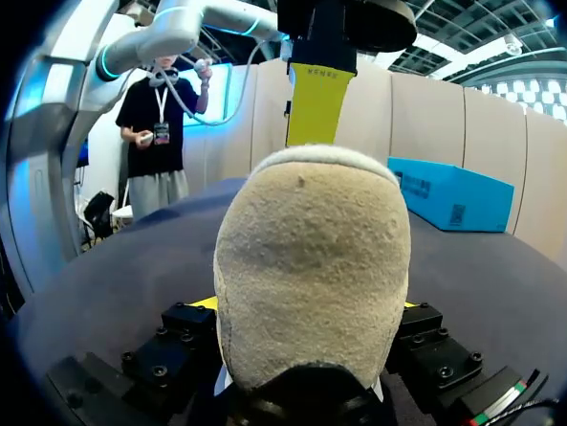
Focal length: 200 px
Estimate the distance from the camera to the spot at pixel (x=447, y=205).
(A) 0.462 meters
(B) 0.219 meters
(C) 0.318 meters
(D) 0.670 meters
C
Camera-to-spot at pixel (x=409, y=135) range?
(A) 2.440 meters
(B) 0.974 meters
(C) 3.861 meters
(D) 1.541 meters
D
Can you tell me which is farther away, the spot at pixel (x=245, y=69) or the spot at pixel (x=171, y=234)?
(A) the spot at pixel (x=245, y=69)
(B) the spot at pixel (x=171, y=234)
A
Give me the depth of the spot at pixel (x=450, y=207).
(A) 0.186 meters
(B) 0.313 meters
B
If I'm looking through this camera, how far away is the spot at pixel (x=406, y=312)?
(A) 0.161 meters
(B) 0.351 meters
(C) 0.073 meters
C
